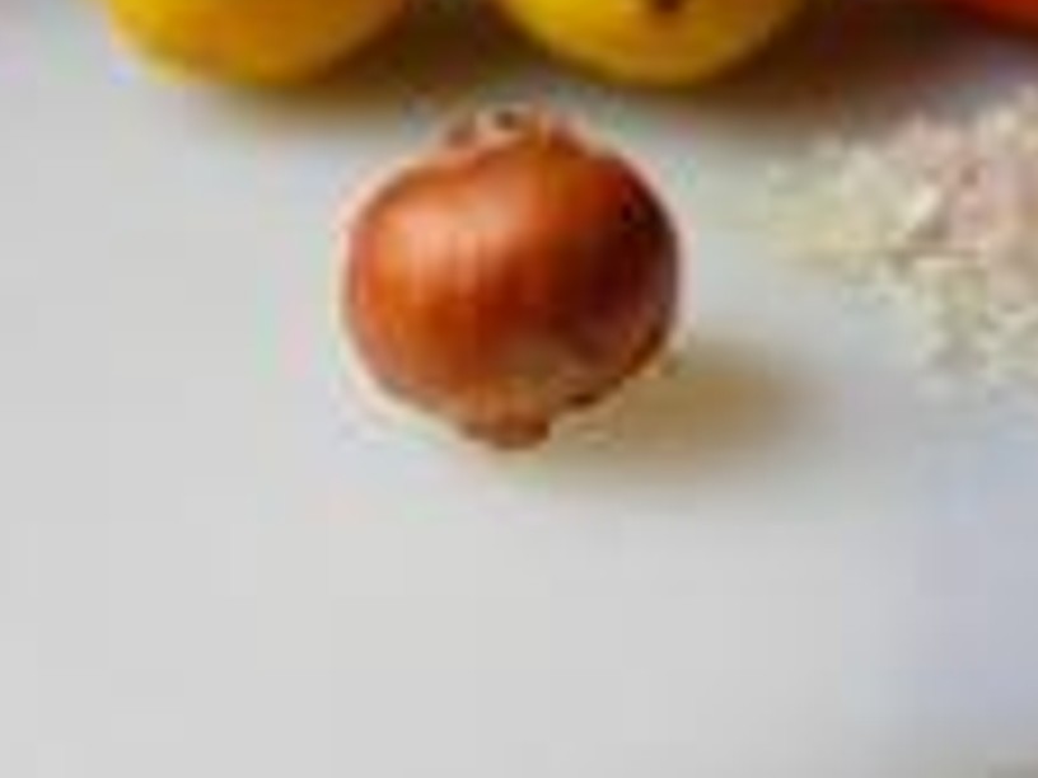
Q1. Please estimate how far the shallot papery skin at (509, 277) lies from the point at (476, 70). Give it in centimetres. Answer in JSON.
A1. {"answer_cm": 11.9}

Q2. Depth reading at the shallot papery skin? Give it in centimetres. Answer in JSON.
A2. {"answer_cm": 72.1}

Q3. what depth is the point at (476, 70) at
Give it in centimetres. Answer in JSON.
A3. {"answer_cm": 83.6}

